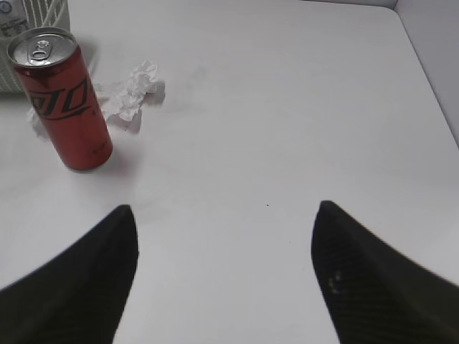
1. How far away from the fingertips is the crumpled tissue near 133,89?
Roughly 365 mm
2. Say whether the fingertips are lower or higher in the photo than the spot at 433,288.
Higher
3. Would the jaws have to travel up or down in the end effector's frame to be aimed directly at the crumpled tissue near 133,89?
Down
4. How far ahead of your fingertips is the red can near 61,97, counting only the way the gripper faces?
Roughly 201 mm
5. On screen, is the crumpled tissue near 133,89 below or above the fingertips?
Above
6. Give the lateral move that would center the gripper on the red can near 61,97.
Left by 138 mm
